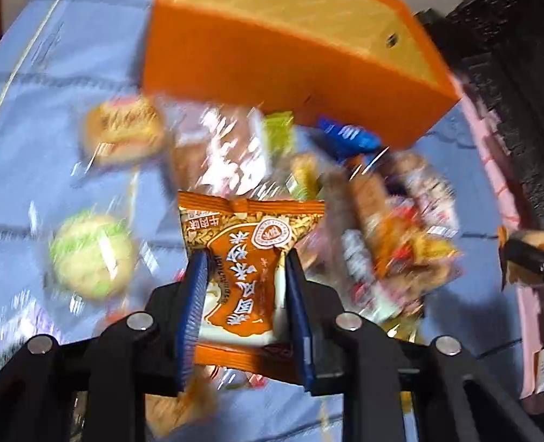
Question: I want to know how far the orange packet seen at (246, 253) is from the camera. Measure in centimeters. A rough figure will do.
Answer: I'd estimate 11 centimeters.

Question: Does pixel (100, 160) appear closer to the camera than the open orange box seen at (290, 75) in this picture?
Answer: Yep.

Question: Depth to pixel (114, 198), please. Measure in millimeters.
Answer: Pixel (114, 198) sits about 251 millimeters away.

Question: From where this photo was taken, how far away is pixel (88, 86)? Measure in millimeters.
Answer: Maybe 276 millimeters.

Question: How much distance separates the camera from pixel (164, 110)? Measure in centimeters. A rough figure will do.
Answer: About 25 centimeters from the camera.

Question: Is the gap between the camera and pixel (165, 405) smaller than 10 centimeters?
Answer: Nope.

